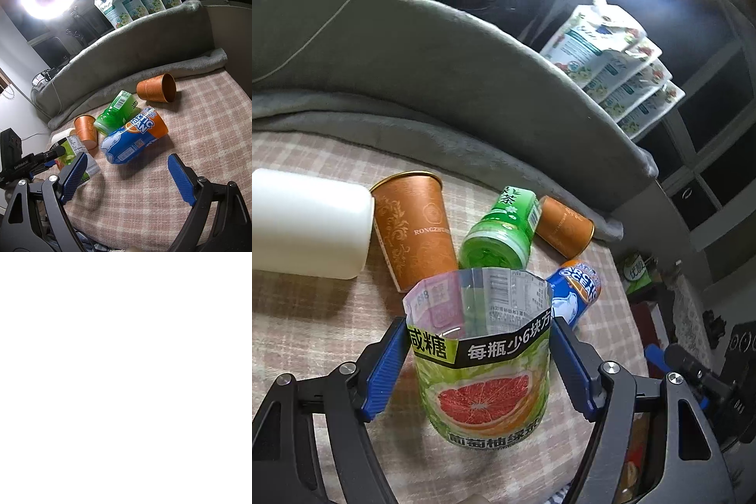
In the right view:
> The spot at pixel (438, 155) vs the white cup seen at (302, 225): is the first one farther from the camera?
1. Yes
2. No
1
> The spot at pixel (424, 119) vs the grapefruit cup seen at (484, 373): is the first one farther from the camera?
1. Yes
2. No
1
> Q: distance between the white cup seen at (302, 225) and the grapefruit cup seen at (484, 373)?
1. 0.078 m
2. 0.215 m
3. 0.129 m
3
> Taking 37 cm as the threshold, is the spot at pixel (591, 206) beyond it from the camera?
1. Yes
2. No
1
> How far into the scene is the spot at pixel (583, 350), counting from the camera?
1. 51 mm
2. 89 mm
2
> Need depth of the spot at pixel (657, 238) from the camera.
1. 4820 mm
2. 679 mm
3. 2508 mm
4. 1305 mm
2
